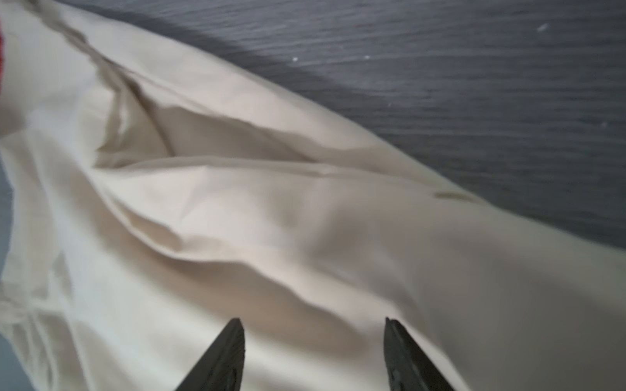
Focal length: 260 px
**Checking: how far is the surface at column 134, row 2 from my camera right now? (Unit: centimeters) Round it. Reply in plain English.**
15 centimetres from the camera.

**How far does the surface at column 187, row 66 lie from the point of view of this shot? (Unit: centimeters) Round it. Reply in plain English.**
The depth is 13 centimetres.

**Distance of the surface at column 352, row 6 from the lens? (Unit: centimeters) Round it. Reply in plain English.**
Its depth is about 10 centimetres.

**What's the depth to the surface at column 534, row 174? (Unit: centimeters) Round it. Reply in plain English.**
Around 9 centimetres.

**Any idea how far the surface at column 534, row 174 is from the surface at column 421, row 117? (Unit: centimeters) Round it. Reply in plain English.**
Approximately 4 centimetres.

